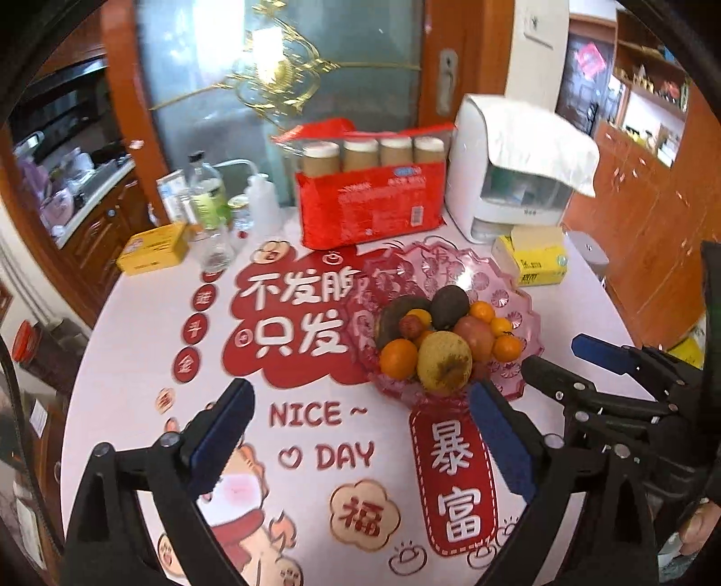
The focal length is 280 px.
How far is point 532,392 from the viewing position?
12.90 inches

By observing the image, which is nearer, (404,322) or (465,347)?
(465,347)

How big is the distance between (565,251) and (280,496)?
60.7 centimetres

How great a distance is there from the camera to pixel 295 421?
1.032 ft

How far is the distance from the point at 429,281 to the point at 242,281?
318 millimetres

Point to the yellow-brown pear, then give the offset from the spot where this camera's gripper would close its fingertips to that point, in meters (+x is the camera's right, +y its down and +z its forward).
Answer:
(445, 360), offset (0.090, 0.022, 0.143)

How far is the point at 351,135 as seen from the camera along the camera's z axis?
1.261 ft

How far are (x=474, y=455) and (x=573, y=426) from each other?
24.3 centimetres

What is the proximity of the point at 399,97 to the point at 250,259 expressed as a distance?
454 millimetres

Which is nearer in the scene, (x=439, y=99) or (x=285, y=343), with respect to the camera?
(x=285, y=343)

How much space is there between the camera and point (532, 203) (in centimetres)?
42.6

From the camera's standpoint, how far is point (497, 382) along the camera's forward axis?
0.984 feet

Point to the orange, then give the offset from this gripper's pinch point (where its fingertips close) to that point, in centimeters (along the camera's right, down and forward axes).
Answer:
(398, 357), offset (4.2, 2.0, 15.8)

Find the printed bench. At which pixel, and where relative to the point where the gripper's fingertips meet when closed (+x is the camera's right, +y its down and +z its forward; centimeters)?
[134, 352], offset (-39.0, 4.6, 23.2)

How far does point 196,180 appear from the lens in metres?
0.445

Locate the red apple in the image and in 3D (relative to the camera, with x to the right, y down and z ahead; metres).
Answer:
(475, 336), at (0.143, 0.038, 0.320)

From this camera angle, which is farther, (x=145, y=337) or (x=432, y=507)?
(x=145, y=337)

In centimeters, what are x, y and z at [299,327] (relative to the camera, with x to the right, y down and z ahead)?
(-8.6, 3.2, 40.1)

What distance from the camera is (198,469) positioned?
0.206 ft

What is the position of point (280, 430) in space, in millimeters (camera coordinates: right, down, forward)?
(-97, 153, 307)

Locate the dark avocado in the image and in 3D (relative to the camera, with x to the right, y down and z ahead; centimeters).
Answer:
[449, 300], at (12.2, -0.7, 36.2)

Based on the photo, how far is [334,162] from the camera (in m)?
0.390
